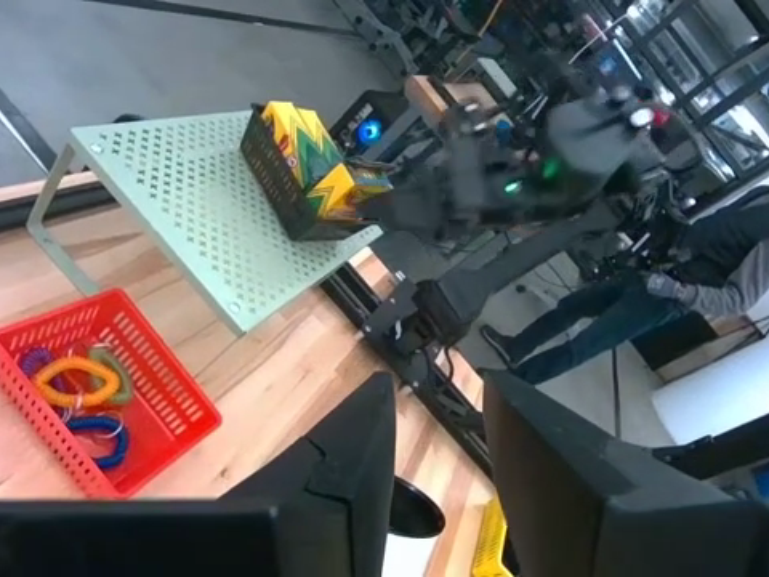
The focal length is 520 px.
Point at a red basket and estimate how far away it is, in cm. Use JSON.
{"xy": [172, 415], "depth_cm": 47.2}
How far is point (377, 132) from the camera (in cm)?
246.1
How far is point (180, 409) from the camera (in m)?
0.469
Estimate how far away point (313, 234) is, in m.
0.547
